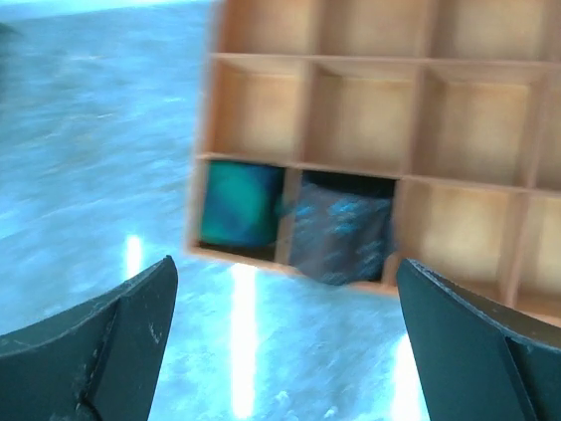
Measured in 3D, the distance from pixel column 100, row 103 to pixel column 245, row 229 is 10 in.
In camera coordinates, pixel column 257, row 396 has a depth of 15 in.
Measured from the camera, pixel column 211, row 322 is 15 in away.
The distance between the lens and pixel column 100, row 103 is 17 in.
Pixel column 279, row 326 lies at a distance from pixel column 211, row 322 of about 3 in.
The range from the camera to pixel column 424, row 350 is 5 in.
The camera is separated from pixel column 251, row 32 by 14 in.
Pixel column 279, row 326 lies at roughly 15 in from the camera.
